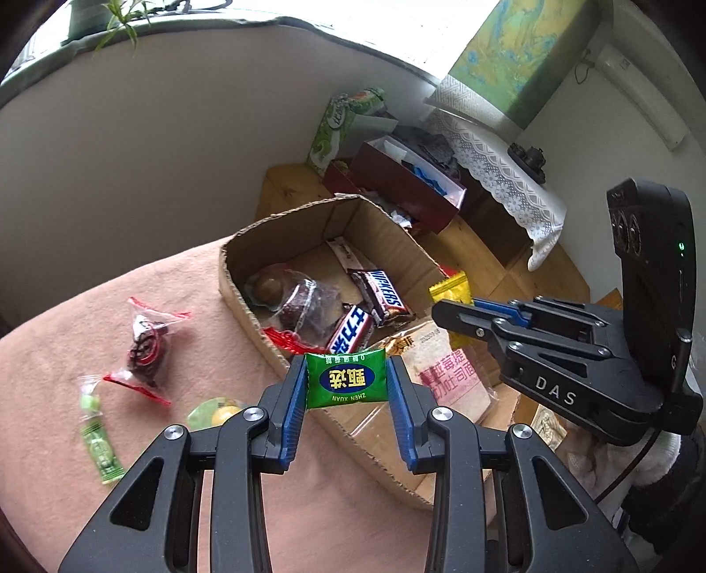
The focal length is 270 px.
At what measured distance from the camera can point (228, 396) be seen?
184 mm

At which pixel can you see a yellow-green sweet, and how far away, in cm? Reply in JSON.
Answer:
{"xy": [214, 412], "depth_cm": 17.1}

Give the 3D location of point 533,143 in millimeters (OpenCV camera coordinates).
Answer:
(1461, -1177, 1512)

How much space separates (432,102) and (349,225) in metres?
0.886

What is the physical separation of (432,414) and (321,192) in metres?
0.774

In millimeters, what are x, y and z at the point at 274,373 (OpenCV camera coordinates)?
(-59, 66, 209)

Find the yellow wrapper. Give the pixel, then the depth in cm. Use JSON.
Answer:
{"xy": [449, 287], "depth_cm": 16.6}

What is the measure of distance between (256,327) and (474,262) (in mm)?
902

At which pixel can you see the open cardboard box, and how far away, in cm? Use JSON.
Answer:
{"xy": [282, 220], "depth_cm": 21.6}

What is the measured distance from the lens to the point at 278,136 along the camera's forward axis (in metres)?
0.660

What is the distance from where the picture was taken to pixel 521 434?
62mm

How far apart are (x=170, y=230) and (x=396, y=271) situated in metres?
0.710

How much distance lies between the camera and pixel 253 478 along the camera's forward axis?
0.181ft

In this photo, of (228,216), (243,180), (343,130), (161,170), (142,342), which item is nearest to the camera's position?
(142,342)

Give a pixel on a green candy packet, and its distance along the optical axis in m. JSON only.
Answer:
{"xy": [345, 377], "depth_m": 0.115}

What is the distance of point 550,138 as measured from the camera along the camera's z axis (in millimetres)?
1379

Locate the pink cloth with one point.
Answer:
(88, 308)

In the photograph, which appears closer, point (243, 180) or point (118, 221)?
point (118, 221)

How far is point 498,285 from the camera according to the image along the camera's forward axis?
2.903 feet

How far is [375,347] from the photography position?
219mm

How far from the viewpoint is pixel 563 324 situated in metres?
0.126

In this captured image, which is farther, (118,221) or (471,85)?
(471,85)
